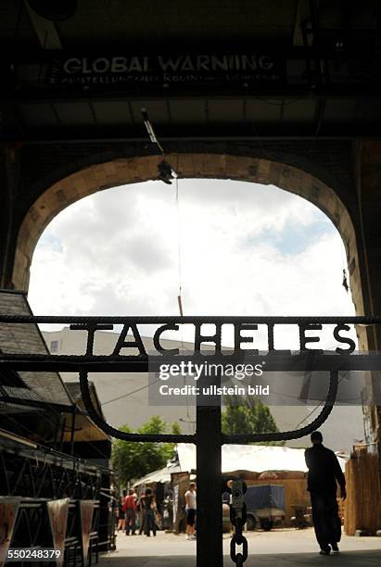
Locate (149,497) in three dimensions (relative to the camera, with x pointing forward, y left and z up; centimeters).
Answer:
(1516, 112, -585)

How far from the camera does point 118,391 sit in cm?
4331

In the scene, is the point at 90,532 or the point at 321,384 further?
the point at 90,532

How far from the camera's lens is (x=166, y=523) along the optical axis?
1975 cm

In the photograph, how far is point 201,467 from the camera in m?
2.33

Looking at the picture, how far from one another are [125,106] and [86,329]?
8.95 metres

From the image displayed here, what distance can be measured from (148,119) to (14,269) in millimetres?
4308

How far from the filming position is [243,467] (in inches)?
604

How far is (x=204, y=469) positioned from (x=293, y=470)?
1470 cm

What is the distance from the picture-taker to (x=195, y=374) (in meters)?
2.64

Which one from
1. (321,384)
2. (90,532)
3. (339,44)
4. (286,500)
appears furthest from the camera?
(286,500)

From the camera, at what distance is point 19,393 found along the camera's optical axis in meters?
6.96

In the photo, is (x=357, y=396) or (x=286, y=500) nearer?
(x=357, y=396)

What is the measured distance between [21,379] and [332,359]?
555 centimetres

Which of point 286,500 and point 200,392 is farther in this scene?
point 286,500

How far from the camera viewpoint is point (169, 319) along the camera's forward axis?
108 inches

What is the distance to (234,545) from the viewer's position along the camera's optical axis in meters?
2.32

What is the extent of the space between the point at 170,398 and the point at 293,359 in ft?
3.18

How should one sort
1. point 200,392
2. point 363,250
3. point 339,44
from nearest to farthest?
point 200,392 < point 339,44 < point 363,250

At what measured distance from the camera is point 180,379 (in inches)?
113

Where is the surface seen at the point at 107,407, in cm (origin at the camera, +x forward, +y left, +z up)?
(4384, 653, -979)

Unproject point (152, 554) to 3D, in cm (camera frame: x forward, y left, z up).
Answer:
(837, 57, -410)

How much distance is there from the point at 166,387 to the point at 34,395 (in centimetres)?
476
